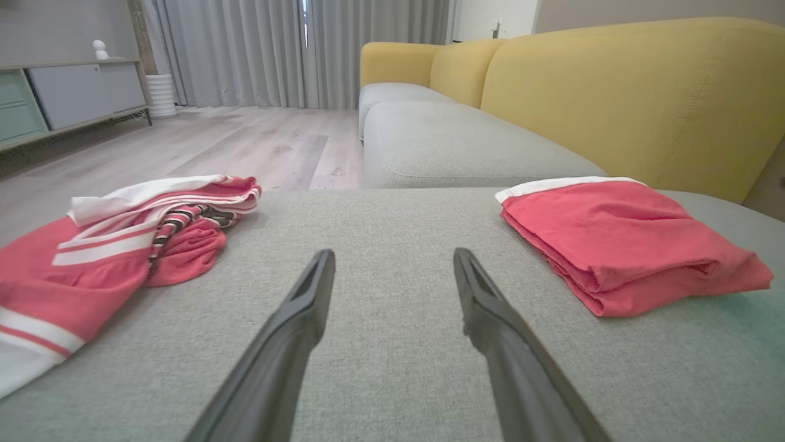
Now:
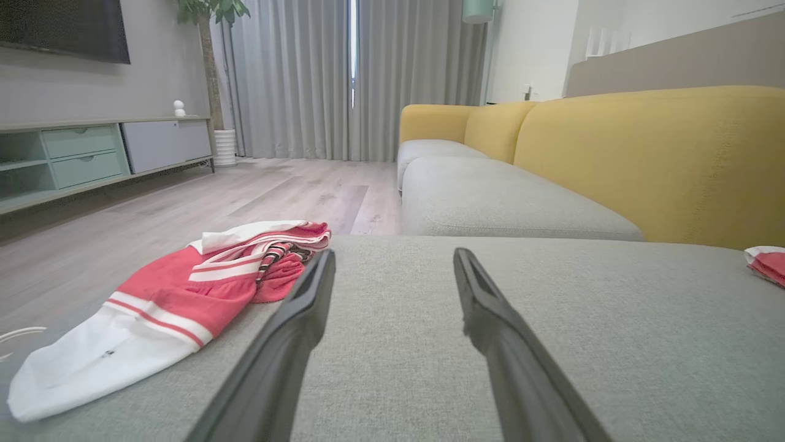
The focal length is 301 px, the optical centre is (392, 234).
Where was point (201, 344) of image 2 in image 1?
[66, 353]
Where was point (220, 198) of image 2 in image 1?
[159, 154]
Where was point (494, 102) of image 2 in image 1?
[461, 40]
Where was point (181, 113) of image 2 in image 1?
[103, 55]
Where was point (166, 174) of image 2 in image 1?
[95, 128]
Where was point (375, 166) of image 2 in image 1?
[335, 114]
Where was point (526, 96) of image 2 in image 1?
[494, 33]
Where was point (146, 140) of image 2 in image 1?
[62, 89]
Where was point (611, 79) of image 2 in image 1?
[584, 13]
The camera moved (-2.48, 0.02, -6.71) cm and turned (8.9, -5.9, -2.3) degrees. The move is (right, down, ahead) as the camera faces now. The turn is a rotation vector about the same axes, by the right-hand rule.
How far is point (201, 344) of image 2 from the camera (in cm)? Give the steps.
In image 1: (66, 353)
Lens distortion: too large to triangulate
Depth ≈ 24.4 cm
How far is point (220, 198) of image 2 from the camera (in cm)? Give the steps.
In image 1: (159, 154)
Lens distortion: small
Corrected for the turn = (159, 154) rotated by (-8.9, 5.9, 2.3) degrees = (213, 198)
Shift in x = 213 - 220 = -7 px, too small to triangulate
Depth ≈ 200.8 cm
